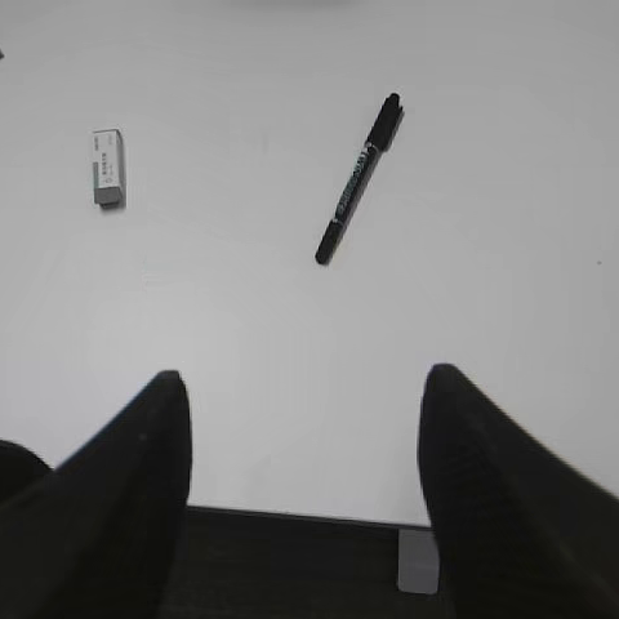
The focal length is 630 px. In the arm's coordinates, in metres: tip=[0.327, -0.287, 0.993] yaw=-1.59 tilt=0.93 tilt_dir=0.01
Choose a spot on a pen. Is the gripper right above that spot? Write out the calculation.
Pen: at (379, 138)
Spot straight below the gripper: (316, 548)
Gap right in the image ≈ 0.044 m
Gap up in the image ≈ 0.241 m
Image right, in the arm's axes = (cos(yaw), sin(yaw)) = (cos(-1.59), sin(-1.59)) = (-0.019, -1.000)
Image up, in the arm's axes = (-sin(yaw), cos(yaw)) = (1.000, -0.019)
Move = gap right * image right + gap up * image up = 0.044 * (-0.019, -1.000) + 0.241 * (1.000, -0.019) = (0.240, -0.049) m
Target = tip + move = (0.327, -0.287) + (0.240, -0.049) = (0.567, -0.336) m
Length of the move = sqrt(0.240^2 + (-0.049)^2) = 0.245 m
Lined up (within 0.02 m)? 0.245 >= 0.02, so no
